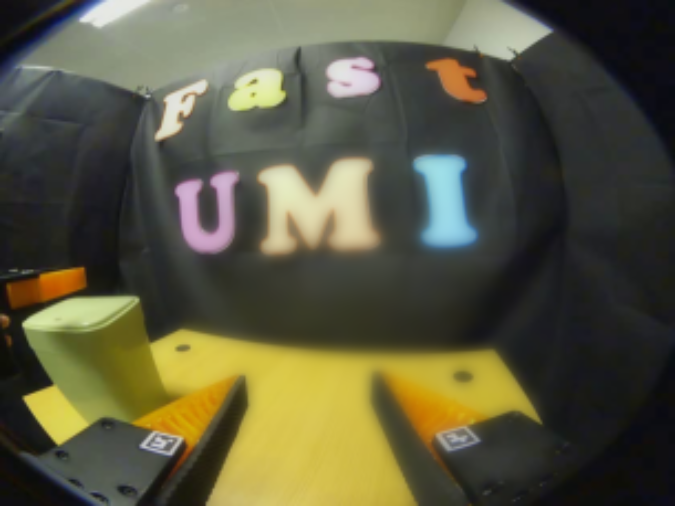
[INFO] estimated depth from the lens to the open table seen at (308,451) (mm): 263
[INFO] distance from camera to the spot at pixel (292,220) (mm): 677
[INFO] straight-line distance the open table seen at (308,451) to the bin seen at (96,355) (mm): 325
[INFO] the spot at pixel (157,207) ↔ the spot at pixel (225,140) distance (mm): 368
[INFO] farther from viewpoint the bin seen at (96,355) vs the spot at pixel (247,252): spot at pixel (247,252)
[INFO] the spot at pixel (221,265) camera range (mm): 730
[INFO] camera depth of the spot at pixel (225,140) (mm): 742
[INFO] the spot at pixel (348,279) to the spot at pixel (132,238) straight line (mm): 831
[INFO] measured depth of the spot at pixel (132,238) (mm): 796
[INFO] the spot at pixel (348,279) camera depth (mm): 650
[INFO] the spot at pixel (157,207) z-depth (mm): 788
